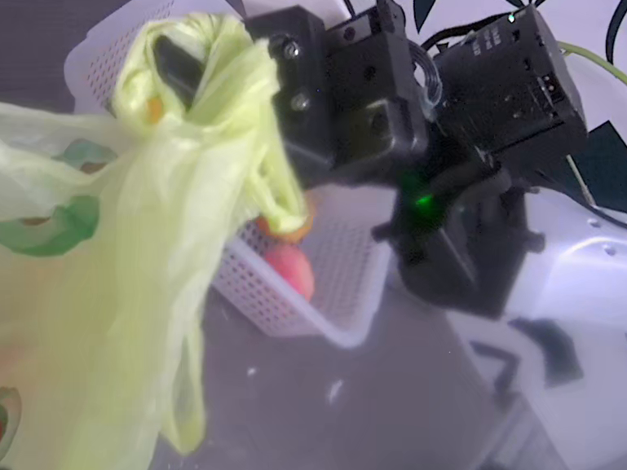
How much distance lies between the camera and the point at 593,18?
71.5 cm

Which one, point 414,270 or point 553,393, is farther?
point 553,393

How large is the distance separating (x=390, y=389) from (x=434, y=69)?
18.67 inches

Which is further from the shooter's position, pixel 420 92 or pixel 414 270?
pixel 414 270

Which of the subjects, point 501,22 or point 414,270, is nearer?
point 501,22

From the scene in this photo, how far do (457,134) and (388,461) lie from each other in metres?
0.431

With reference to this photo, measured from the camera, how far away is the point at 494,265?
31.7 centimetres

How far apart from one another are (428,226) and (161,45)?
17.9cm

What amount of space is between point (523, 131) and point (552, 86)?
23 mm

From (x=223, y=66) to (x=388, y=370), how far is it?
0.558 meters

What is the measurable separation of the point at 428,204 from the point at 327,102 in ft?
0.341

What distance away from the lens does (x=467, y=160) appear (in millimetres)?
292

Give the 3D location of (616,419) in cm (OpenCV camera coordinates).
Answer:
(39.0, 22.4, 80.7)

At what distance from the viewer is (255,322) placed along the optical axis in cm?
55.8

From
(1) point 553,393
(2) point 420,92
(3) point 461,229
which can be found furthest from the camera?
(1) point 553,393

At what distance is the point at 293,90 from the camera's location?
0.212 meters

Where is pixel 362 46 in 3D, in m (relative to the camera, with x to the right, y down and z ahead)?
(0.019, -0.074, 0.226)

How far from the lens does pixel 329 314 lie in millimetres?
548

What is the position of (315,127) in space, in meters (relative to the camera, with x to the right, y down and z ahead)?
(0.000, -0.040, 0.215)

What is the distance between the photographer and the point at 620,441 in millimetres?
810

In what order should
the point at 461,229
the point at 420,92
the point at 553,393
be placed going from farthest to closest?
the point at 553,393 → the point at 461,229 → the point at 420,92

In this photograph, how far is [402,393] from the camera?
0.687m

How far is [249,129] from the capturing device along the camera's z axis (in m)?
0.171
